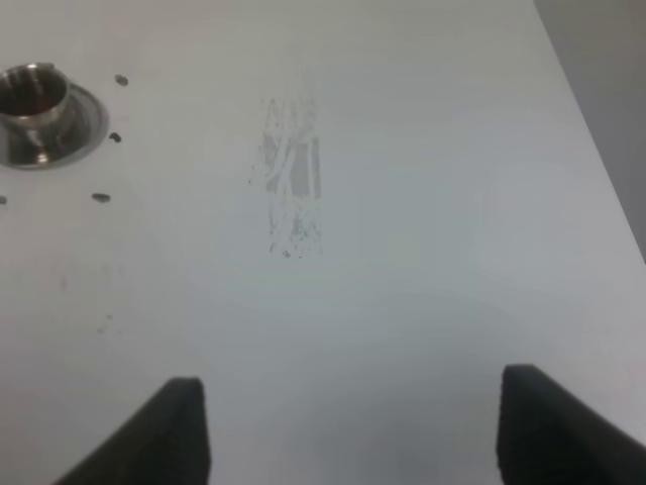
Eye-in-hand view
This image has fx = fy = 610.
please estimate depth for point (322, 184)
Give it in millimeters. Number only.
474
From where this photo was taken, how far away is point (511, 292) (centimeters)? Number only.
43
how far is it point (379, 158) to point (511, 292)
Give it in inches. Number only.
6
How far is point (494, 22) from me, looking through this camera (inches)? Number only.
25
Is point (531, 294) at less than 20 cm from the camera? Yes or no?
No.
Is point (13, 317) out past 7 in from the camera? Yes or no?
Yes.
